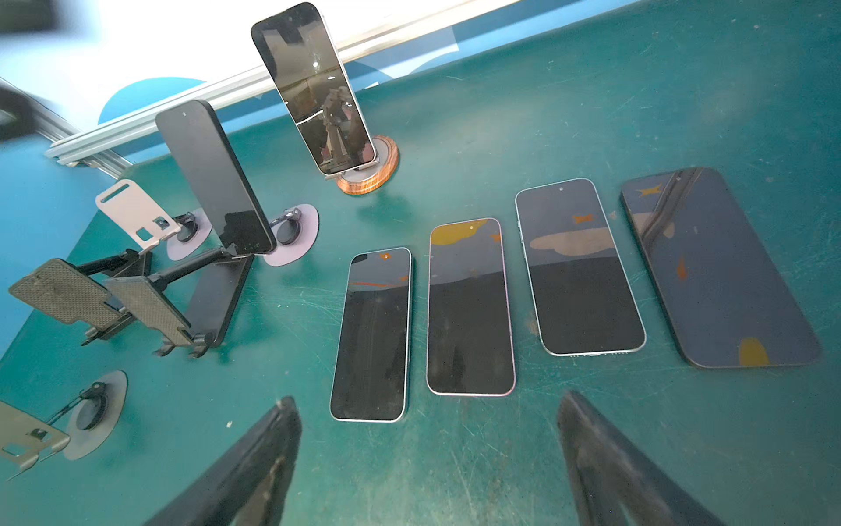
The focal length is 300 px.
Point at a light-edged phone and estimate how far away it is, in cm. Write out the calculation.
Position in the image: (319, 91)
Edges: (285, 104), (346, 78)
Span in pixels = sqrt((346 - 285)^2 + (104 - 78)^2) = 66 px
Real span: about 6.9 cm
Distance = focal length * real span / span in pixels = 300 * 6.9 / 66 = 31.4 cm
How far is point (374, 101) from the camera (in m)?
0.465
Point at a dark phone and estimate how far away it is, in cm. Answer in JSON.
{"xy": [213, 182], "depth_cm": 29.6}
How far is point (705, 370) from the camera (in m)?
0.194
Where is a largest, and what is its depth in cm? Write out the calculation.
Position in the image: (719, 268)
Edges: (681, 169), (756, 367)
Span in pixels = sqrt((756 - 681)^2 + (367 - 169)^2) = 212 px
Real span: about 15.1 cm
Distance = focal length * real span / span in pixels = 300 * 15.1 / 212 = 21.4 cm
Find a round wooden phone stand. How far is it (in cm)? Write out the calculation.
Position in the image: (370, 175)
Edges: (348, 193), (395, 142)
Span in pixels = sqrt((395 - 348)^2 + (193 - 142)^2) = 69 px
Real span: about 8.9 cm
Distance = focal length * real span / span in pixels = 300 * 8.9 / 69 = 38.7 cm
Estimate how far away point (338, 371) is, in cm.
27.2
